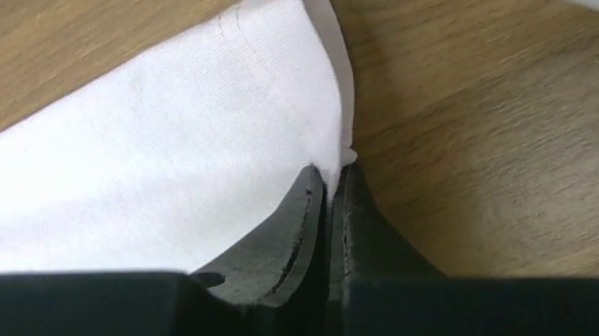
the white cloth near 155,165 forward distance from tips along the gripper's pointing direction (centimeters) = 0.7
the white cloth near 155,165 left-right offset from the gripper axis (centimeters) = left: 5.1
